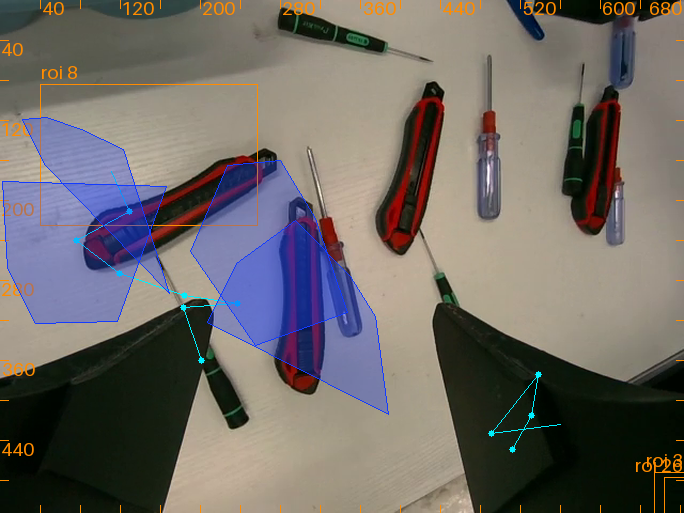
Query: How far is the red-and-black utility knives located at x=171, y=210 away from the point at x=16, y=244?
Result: around 10.9cm
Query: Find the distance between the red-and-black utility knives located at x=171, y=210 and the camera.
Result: around 30.8cm
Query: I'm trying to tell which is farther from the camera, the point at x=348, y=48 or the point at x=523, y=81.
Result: the point at x=523, y=81
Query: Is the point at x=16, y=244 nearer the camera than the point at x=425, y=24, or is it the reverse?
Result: the point at x=16, y=244
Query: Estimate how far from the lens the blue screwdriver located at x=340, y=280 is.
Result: around 35.2cm
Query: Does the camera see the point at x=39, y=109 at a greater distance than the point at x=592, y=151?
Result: no
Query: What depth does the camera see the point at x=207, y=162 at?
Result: around 33.1cm
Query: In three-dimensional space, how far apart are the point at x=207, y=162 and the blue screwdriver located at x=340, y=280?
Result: around 14.3cm
